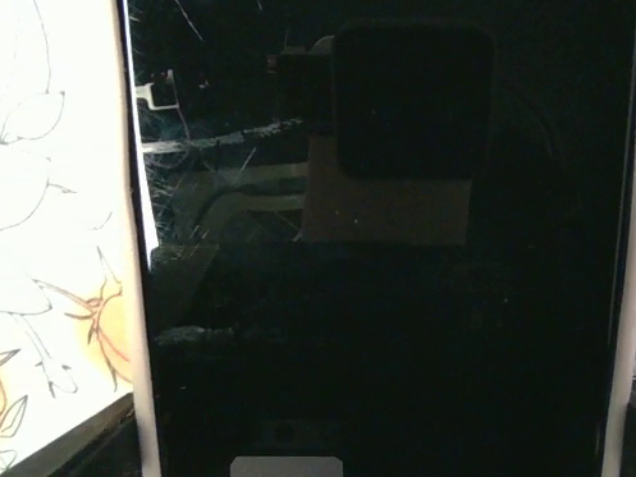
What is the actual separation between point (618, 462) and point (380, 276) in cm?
4.2

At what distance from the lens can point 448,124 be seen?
7.8 cm

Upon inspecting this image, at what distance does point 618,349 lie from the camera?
0.08m

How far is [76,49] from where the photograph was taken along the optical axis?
8.7cm

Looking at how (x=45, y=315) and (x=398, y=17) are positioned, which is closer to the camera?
(x=398, y=17)

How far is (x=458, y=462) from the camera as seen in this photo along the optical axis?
0.293 ft

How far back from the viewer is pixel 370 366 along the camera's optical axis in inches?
3.42

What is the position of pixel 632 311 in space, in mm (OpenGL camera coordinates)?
(50, -12, -83)

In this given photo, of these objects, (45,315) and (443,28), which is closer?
(443,28)

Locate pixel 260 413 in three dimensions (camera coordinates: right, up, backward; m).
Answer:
(-0.009, -0.028, -0.091)

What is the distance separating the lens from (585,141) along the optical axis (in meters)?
0.08

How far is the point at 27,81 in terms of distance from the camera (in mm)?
89

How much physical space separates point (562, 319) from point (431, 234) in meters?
0.03

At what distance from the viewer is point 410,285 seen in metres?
0.08

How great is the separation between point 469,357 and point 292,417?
0.098 feet

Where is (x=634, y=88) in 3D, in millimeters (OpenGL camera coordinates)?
(47, 22, -76)

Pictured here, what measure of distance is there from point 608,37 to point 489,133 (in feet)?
0.07

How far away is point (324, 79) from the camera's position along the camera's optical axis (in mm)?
79

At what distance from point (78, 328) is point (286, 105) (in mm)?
53

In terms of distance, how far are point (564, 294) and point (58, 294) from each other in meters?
0.08
